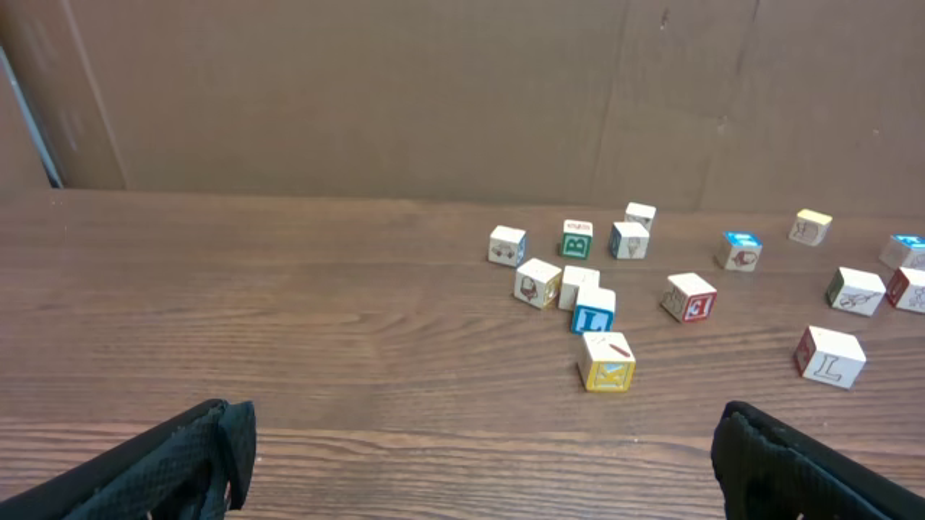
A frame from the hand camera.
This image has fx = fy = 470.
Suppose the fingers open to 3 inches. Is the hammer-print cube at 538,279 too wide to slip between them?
no

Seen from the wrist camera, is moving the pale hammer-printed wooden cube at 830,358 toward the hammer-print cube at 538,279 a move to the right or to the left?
left

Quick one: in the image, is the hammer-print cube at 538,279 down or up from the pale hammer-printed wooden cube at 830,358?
up

